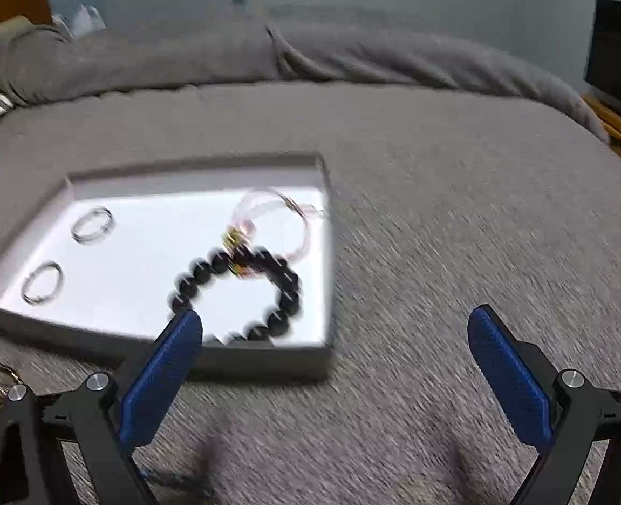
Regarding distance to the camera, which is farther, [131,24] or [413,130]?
[131,24]

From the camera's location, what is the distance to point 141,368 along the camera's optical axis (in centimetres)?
7.7

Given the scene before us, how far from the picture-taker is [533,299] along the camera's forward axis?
18.9cm

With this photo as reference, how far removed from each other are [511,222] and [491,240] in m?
0.040

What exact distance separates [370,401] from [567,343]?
132mm

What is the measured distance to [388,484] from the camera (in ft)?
0.388

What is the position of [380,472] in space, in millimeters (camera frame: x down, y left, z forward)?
(100, -29, 124)

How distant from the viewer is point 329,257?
206 millimetres

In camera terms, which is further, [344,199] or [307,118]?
[307,118]

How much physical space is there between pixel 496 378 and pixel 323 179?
0.220m

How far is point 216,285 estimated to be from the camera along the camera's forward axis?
0.216 m

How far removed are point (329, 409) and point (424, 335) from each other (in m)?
0.070

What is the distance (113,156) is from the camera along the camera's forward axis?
387 millimetres

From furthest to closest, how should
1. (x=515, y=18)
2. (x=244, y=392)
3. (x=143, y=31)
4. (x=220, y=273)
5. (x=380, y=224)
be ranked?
(x=515, y=18) > (x=143, y=31) > (x=380, y=224) > (x=220, y=273) > (x=244, y=392)

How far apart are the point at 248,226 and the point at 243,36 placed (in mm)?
584

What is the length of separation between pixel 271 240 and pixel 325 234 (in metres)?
0.043

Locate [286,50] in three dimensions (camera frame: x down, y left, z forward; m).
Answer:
(-0.401, 0.054, 0.577)

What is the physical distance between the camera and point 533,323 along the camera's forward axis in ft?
0.571

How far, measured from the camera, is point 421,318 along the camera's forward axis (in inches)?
7.49

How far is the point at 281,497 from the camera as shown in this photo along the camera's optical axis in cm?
11.7

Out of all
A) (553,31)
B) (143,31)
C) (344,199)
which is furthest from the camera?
(553,31)

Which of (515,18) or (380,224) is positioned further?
(515,18)

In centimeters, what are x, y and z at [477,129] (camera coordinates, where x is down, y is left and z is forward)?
(-17.8, -24.7, 42.3)
